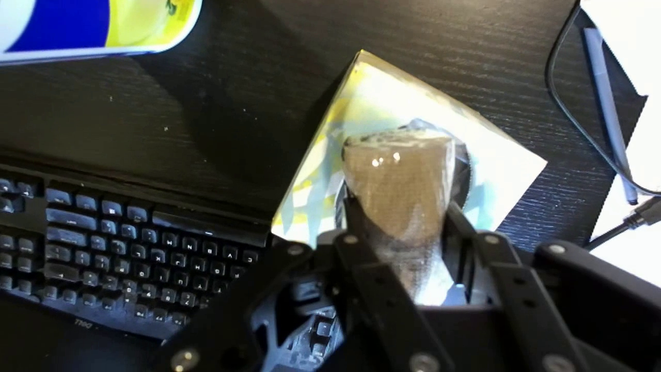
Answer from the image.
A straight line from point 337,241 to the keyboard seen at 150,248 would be 0.284 metres long.
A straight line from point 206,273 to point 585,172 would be 0.352 metres long.
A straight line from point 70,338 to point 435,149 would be 0.313 metres long.
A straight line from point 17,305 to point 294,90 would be 0.278 metres long.
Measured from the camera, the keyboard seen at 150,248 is 0.351 metres away.
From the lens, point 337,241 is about 0.127 metres away.
